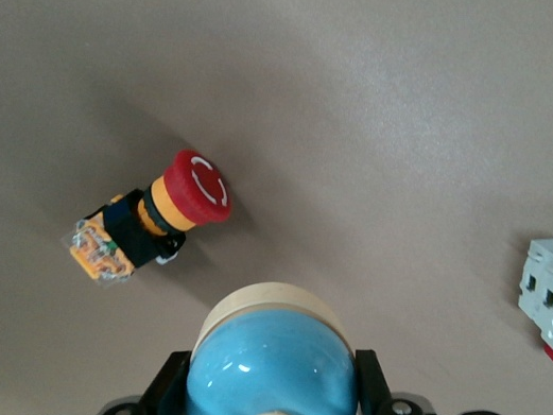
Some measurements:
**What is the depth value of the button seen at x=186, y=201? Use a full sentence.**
The button seen at x=186, y=201 appears at a camera distance of 185 mm.

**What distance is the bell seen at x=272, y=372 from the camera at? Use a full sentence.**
The depth of the bell seen at x=272, y=372 is 121 mm.

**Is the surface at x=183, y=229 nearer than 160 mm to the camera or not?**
No

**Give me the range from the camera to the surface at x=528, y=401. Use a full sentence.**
The depth of the surface at x=528, y=401 is 248 mm.

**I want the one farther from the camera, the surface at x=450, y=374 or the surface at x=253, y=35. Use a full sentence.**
Given the surface at x=450, y=374 and the surface at x=253, y=35, the farther one from the lens is the surface at x=450, y=374.

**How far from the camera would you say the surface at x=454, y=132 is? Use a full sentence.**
The distance between the lens and the surface at x=454, y=132 is 204 mm.

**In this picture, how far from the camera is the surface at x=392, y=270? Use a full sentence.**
From where the picture was taken, the surface at x=392, y=270 is about 227 mm away.

